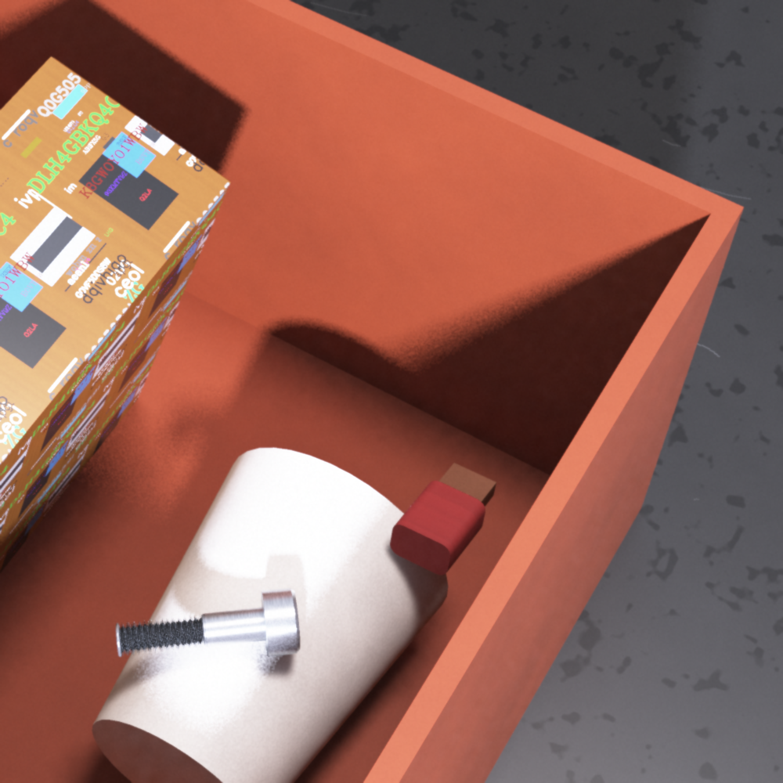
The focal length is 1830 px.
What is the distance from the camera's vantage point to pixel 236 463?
1.911 feet

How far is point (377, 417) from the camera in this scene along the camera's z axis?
66.5 centimetres

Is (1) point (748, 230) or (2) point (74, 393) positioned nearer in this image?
(2) point (74, 393)

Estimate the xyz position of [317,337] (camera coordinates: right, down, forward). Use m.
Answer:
(-0.027, -0.020, 0.667)

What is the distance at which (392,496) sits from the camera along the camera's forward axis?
647 mm

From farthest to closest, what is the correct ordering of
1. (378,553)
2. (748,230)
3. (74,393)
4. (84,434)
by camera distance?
(748,230)
(84,434)
(378,553)
(74,393)

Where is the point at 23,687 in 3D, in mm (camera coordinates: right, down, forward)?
(-121, 97, 600)

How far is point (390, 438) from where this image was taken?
0.660 metres

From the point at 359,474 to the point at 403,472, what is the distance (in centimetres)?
1.6

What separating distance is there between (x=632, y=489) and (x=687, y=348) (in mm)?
66

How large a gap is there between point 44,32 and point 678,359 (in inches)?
9.48

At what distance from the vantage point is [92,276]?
19.80 inches

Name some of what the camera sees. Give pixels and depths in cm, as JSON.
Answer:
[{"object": "bolt", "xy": [224, 628], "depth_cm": 51.9}, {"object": "cup", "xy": [243, 687], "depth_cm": 52.8}]

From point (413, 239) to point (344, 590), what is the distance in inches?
4.73

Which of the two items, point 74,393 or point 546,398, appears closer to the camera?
point 74,393

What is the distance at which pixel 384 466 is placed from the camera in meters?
0.654

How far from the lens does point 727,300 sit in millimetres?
707

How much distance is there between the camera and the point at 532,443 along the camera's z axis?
64.6 cm
